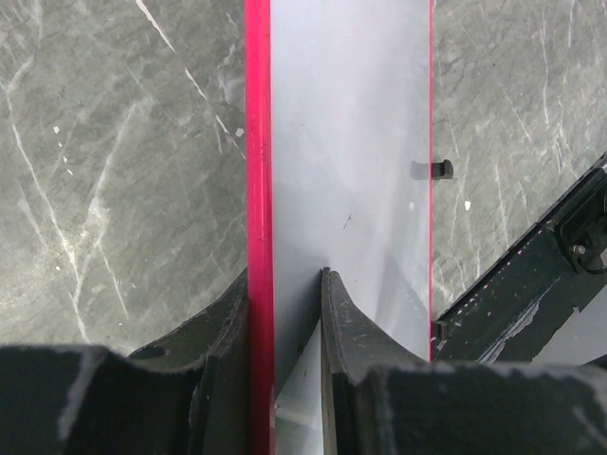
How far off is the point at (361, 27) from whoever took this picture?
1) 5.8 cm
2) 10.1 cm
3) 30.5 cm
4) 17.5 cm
4
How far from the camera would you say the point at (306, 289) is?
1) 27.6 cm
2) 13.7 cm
2
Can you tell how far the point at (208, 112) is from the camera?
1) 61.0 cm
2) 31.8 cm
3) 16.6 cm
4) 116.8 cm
2
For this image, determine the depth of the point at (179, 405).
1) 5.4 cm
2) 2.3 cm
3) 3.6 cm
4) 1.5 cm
1
